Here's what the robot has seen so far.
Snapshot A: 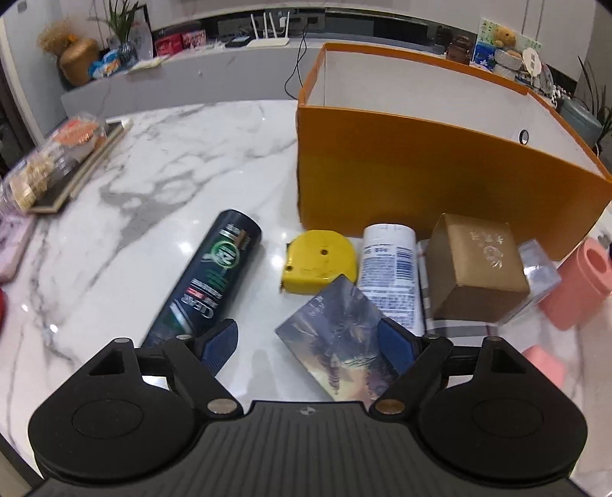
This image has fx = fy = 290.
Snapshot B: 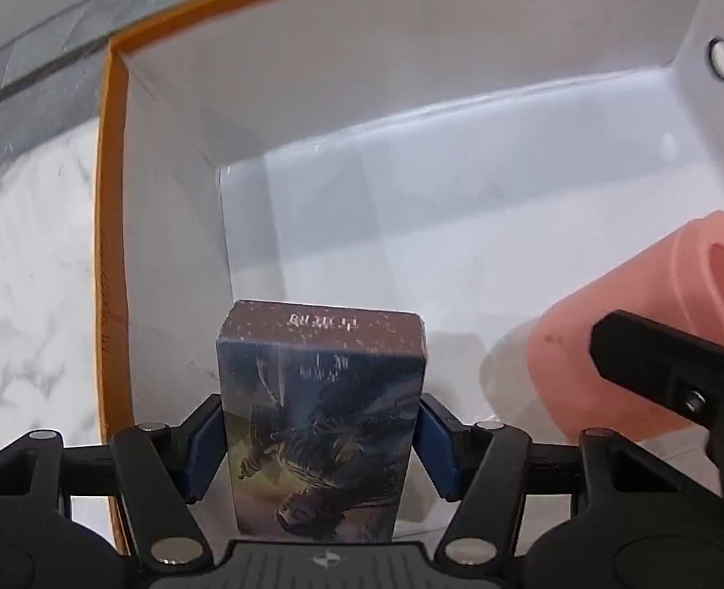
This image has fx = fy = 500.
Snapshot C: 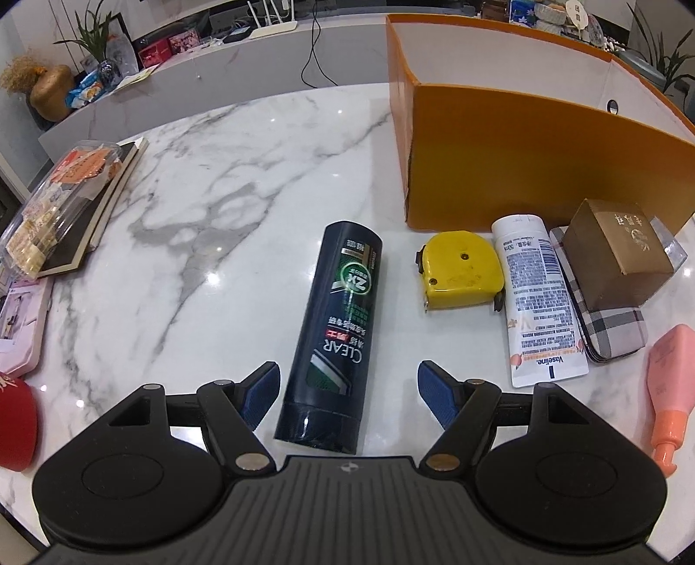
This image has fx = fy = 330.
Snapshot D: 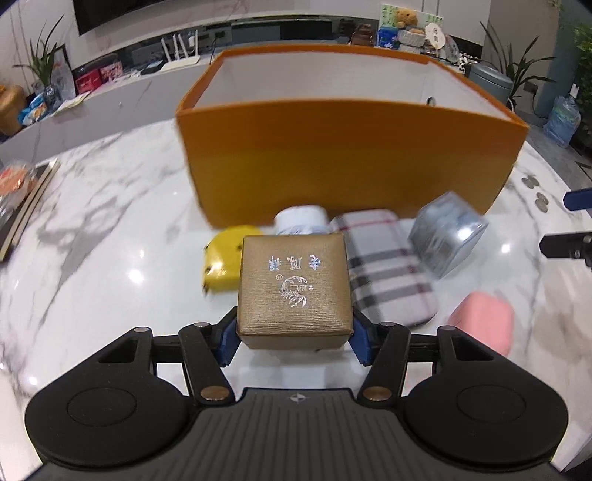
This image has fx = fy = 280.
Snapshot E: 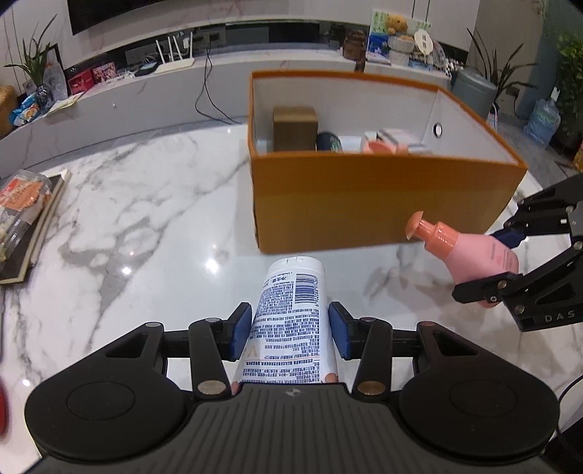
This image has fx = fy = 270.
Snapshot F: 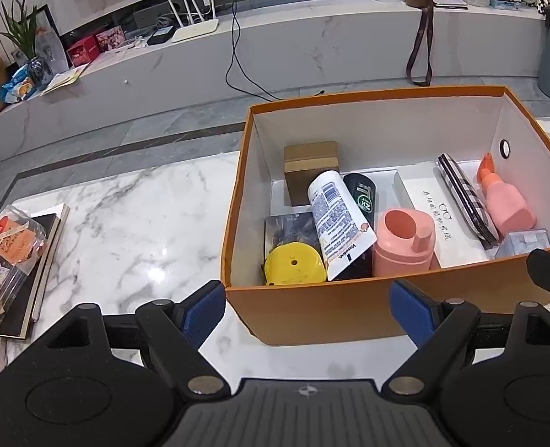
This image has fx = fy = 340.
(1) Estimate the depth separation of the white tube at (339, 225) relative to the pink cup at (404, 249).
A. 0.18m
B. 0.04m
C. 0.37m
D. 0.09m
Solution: B
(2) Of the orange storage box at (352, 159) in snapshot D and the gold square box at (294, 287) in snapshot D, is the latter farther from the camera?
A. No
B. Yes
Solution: A
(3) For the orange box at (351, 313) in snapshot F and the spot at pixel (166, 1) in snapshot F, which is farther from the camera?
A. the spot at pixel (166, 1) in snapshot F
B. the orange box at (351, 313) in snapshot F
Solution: A
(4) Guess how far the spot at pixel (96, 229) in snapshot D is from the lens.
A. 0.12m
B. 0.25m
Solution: B
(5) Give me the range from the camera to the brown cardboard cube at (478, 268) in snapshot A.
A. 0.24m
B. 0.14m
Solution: B
